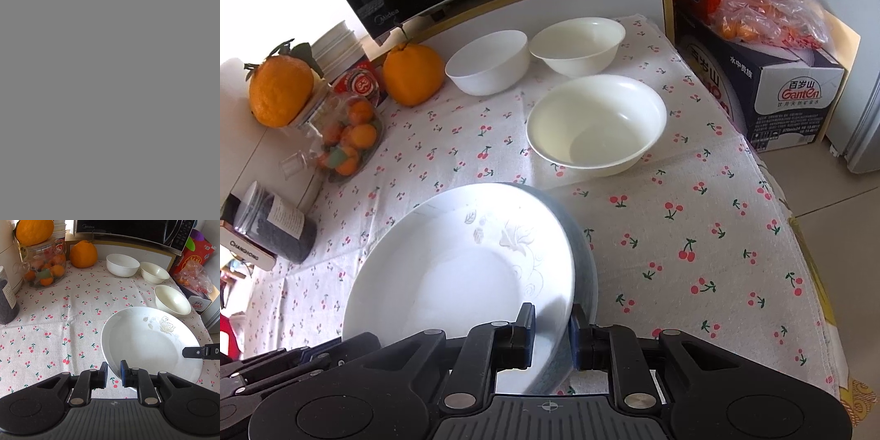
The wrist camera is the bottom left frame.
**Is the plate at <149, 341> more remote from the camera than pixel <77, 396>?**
yes

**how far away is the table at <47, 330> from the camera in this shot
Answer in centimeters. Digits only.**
23

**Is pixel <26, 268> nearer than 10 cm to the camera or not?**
no

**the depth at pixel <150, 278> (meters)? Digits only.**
0.37

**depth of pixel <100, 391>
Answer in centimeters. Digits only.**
18

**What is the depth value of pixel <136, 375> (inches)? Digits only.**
4

